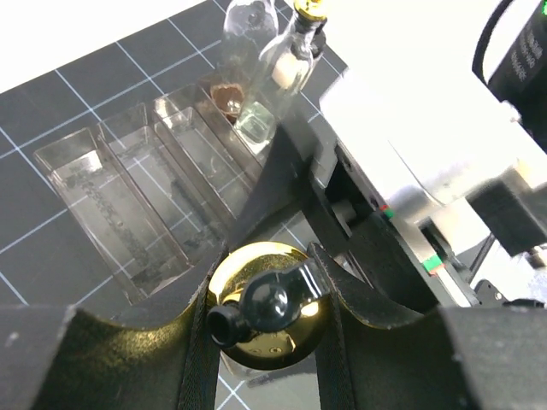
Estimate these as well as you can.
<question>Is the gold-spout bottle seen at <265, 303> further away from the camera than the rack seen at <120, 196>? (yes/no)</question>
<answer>no</answer>
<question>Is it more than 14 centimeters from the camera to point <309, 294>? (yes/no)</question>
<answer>no</answer>
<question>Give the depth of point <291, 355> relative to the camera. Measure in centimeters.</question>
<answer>approximately 10.0 centimeters</answer>
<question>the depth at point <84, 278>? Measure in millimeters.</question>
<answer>approximately 422 millimeters</answer>
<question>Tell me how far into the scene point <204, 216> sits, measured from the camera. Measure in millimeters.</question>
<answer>approximately 492 millimeters</answer>
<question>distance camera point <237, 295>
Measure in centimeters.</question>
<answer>approximately 9.9 centimeters</answer>
